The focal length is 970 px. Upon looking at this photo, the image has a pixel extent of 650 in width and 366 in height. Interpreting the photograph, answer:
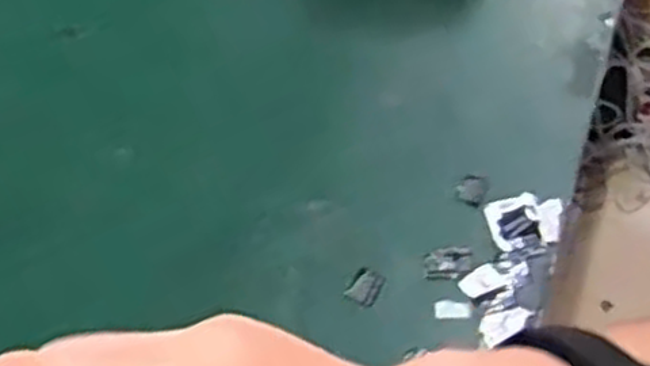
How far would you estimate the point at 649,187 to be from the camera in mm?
1348

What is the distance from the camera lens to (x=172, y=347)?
0.244m

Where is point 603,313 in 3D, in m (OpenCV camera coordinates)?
(0.380, 0.180, 1.288)

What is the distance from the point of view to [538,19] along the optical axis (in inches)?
23.09

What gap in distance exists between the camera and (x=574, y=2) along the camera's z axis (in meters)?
0.587

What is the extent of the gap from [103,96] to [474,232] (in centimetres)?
21.1

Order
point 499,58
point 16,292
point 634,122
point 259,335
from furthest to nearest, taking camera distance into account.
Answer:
point 634,122
point 499,58
point 16,292
point 259,335

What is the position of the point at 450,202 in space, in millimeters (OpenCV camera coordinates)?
(68, 11, 522)

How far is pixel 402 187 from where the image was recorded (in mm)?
527

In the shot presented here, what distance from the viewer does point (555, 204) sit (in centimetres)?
51.1

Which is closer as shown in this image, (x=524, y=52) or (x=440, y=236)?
(x=440, y=236)

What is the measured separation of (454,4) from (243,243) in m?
0.201

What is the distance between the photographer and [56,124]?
1.774 feet

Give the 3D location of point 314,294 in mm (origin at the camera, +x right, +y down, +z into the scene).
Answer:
(-4, 57, 502)

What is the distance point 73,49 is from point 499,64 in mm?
239

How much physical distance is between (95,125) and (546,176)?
0.242 metres

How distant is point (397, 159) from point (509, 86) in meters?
0.088

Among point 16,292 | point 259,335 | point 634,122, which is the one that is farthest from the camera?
point 634,122

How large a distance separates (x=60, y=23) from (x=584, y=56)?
0.989ft

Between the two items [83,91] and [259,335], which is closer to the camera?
[259,335]

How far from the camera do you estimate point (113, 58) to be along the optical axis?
0.555m

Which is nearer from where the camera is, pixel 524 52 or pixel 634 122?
pixel 524 52

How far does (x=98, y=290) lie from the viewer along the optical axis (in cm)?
50.3
